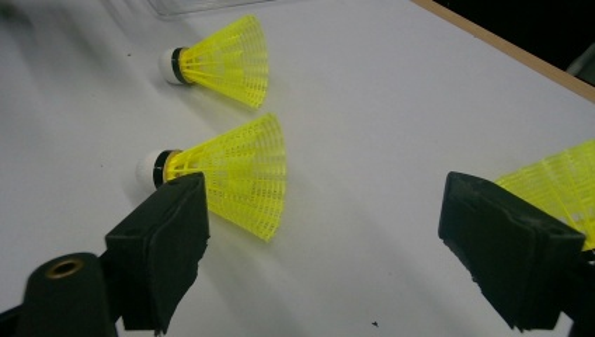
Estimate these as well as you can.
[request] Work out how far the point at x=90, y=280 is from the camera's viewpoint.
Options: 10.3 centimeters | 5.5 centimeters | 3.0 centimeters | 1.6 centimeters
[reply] 5.5 centimeters
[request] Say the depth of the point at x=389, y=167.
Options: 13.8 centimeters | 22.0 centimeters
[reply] 22.0 centimeters
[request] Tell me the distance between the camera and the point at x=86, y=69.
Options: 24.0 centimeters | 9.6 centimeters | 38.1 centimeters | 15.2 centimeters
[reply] 24.0 centimeters
